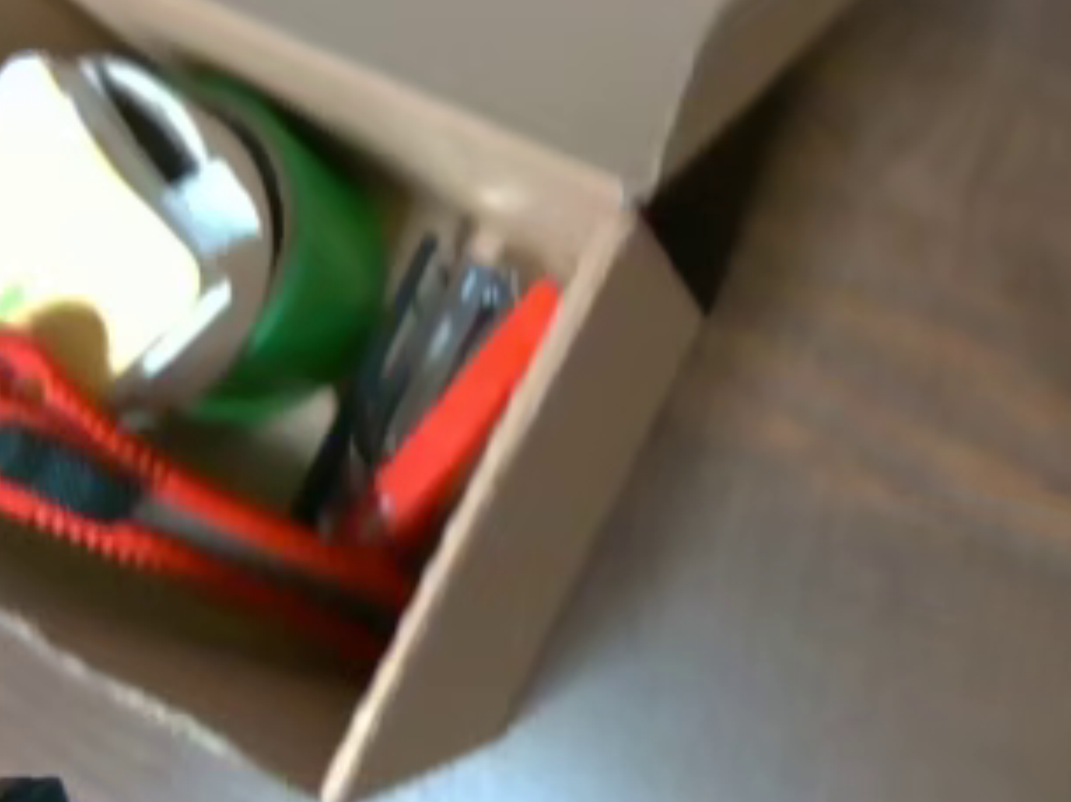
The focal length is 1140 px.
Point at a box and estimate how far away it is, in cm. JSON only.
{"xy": [523, 8], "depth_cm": 25.6}
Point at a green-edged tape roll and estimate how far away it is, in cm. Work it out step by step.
Position in the image: (327, 288)
Endpoints: (280, 121), (289, 405)
Span in the image = sqrt((289 - 280)**2 + (405 - 121)**2) = 284 px
Physical span ~ 7.7 cm
Distance from the camera = focal length * physical span / span in the image = 1140 * 7.7 / 284 = 30.9 cm
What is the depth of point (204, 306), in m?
0.259
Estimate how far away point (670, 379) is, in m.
0.316
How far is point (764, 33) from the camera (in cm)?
23.6
